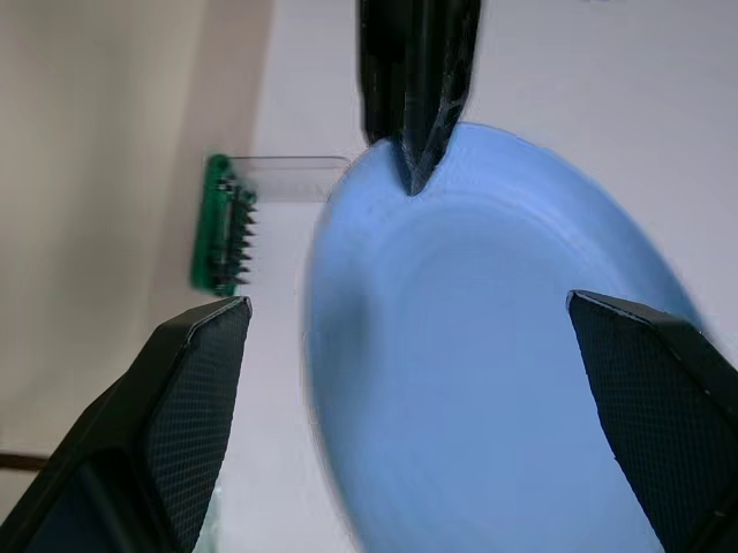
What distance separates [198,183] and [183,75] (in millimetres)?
106

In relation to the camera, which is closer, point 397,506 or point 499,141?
point 397,506

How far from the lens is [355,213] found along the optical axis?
16.3 cm

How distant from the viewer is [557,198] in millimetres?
193

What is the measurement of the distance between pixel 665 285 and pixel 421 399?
133mm

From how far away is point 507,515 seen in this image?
0.427 ft

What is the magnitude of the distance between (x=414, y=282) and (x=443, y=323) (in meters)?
0.017

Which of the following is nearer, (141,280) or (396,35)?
(396,35)

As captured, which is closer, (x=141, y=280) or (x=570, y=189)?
(x=570, y=189)

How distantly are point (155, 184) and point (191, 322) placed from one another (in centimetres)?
35.5

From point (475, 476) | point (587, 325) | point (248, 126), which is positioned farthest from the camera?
point (248, 126)

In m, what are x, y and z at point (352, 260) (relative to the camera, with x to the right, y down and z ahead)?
(-0.004, -0.004, 0.159)

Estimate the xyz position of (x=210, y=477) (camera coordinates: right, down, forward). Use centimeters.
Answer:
(-2.7, 3.5, 7.8)

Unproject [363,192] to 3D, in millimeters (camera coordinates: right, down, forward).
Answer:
(0, -29, 164)

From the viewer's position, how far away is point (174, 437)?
0.064 m

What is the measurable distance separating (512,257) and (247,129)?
509 millimetres

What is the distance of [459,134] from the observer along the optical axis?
0.179 m

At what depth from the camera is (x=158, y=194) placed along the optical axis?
1.284ft

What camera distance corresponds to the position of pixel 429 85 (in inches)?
5.55

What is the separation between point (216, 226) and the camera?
0.493 meters

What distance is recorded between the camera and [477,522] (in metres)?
0.129

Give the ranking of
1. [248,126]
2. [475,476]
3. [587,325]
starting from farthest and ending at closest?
1. [248,126]
2. [475,476]
3. [587,325]

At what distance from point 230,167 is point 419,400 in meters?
0.439
